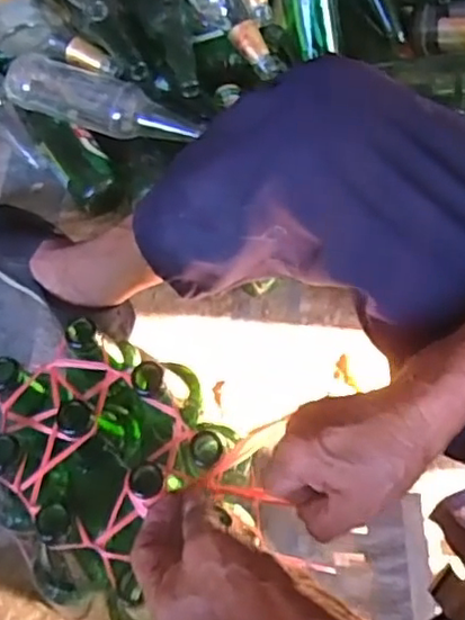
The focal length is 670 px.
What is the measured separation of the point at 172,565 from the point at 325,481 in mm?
112

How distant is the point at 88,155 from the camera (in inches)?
33.40

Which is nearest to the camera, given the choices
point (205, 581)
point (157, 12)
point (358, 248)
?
point (205, 581)

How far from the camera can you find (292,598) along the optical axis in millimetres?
396

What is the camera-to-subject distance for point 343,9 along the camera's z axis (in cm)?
82.1

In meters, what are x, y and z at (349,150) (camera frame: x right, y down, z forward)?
(0.079, -0.108, 0.437)

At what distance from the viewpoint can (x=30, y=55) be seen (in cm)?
82.0

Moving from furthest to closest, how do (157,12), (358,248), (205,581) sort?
(157,12) > (358,248) > (205,581)

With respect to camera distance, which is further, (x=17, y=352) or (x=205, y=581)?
(x=17, y=352)

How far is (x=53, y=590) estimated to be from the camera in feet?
1.814

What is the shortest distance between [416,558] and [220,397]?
10.41 inches

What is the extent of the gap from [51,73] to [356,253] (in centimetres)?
55.8

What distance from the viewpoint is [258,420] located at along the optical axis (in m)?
0.787

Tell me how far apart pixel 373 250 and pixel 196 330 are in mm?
383

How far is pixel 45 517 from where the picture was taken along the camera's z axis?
48.8 cm

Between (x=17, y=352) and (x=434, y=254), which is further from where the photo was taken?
(x=17, y=352)

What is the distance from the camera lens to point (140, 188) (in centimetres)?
80.1

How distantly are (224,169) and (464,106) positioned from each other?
0.404 meters

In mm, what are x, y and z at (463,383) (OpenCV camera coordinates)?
(135, 41, 394)

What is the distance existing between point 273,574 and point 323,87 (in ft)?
1.014

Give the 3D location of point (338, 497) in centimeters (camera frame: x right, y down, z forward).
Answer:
(6.5, 11.1, 42.1)

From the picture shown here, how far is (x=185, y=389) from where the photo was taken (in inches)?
24.27
